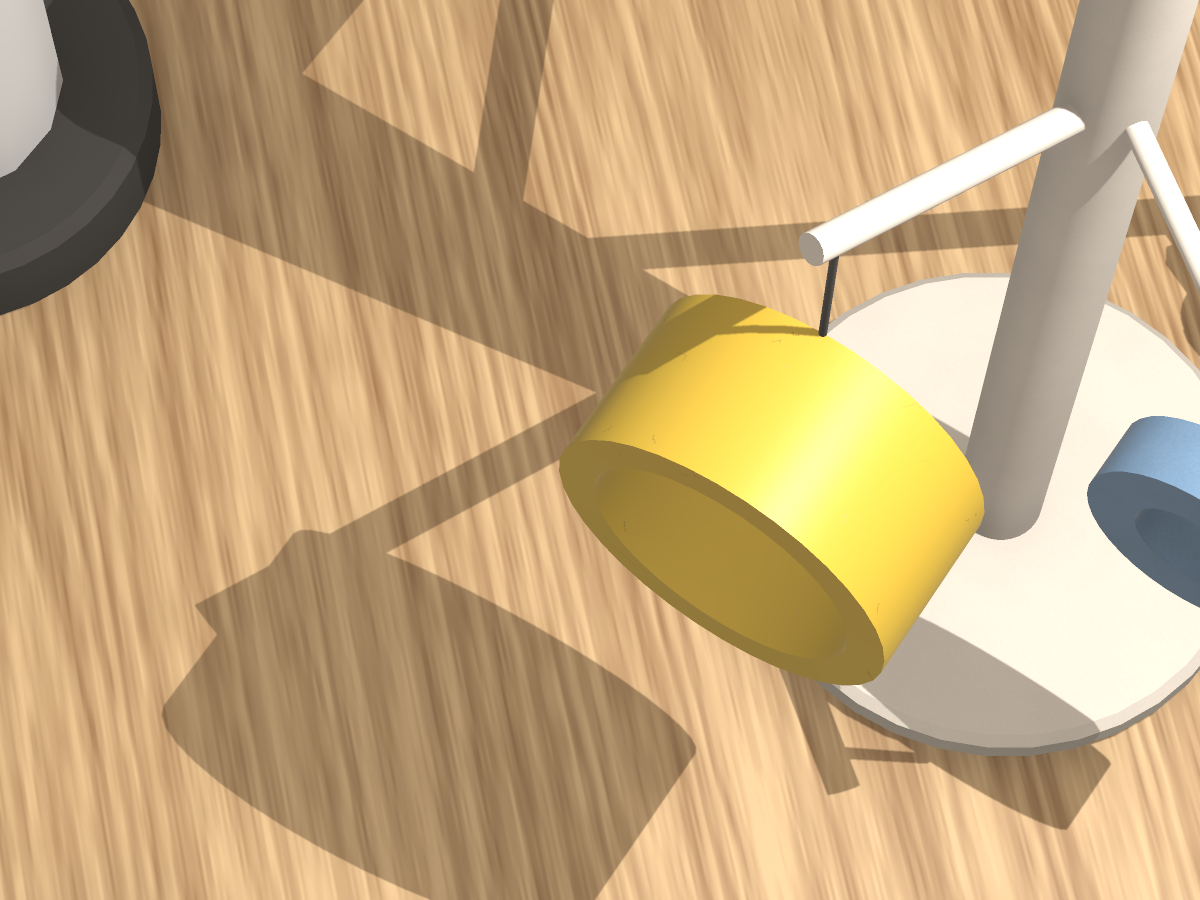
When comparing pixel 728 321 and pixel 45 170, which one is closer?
pixel 728 321

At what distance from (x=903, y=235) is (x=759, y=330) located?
0.959 ft

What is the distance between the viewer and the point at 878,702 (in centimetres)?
111.9

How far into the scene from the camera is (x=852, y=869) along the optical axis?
3.648 feet

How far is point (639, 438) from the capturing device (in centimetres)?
90.6

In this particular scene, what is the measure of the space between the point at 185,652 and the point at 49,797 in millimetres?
61

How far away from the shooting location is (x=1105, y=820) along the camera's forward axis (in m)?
1.119

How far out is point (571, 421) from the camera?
117.0 cm

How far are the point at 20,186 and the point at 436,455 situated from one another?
15.4 centimetres

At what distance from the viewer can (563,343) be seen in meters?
1.180

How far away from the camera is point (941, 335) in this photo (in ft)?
3.830

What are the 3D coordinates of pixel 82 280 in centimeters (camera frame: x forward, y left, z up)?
(118.7, 16.5, 5.4)

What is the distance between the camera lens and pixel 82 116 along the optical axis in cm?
117.1

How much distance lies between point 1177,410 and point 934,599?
0.100m

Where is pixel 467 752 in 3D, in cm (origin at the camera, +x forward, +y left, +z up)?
(112.5, 4.0, -9.1)

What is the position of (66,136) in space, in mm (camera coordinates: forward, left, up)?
(1169, 167, 98)

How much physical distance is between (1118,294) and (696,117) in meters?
0.148

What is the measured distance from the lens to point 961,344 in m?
1.166

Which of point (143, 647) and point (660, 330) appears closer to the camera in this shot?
point (660, 330)

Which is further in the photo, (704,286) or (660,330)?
(704,286)

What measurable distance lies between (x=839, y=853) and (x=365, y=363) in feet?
0.712
